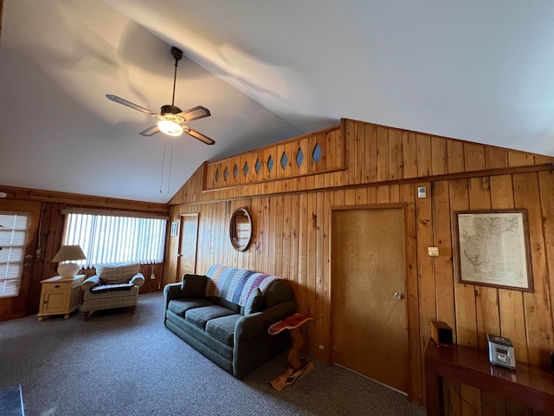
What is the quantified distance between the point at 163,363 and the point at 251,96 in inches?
143

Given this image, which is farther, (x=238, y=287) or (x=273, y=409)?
(x=238, y=287)

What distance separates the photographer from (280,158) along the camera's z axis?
143 inches

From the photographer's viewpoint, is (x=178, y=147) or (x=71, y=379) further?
(x=178, y=147)

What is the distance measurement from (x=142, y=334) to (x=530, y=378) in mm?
4323

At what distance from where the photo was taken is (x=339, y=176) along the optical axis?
2934 millimetres

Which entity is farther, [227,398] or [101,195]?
[101,195]

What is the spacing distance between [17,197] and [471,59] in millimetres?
6404

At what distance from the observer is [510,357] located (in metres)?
1.73

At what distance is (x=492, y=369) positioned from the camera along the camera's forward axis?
170 cm

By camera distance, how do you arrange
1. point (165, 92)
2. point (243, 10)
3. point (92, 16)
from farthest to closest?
point (165, 92) > point (92, 16) > point (243, 10)

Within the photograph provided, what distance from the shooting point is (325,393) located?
7.70ft

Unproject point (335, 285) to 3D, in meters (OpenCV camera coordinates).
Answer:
(0.75, 1.00, 2.97)

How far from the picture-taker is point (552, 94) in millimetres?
1085

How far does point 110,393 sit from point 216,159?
159 inches

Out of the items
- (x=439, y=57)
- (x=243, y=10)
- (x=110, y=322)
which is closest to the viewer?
(x=439, y=57)

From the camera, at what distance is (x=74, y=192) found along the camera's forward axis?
4727mm

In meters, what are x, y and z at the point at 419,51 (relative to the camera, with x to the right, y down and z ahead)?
(0.70, -0.77, 1.13)

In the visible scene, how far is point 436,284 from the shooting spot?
2.26 metres

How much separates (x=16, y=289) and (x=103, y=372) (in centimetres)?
316

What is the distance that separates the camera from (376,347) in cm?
260

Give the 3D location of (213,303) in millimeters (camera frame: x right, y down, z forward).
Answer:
(-1049, 1576, 3791)

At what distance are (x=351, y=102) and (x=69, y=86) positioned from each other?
3562 mm
